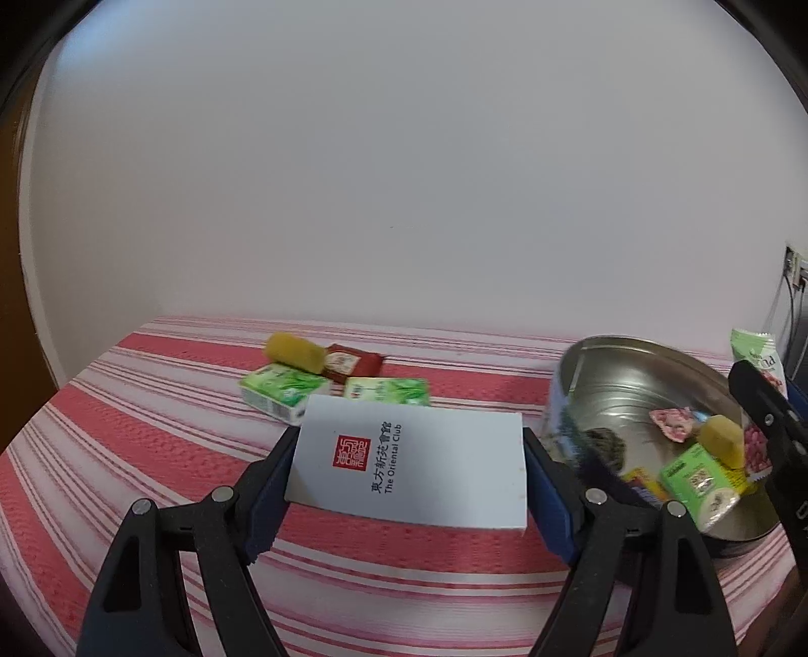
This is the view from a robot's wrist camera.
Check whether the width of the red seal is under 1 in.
yes
